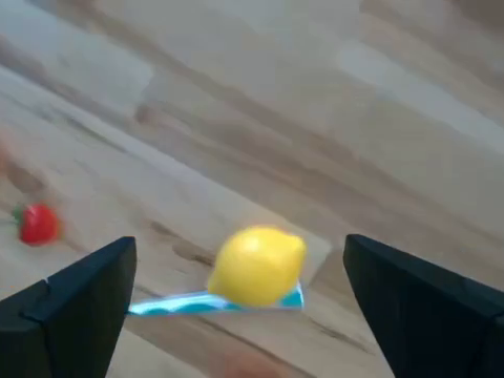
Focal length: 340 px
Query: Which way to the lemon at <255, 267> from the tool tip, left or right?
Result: right
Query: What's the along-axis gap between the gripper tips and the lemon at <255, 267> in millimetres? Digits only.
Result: 59
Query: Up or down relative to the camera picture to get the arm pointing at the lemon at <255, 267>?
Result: down
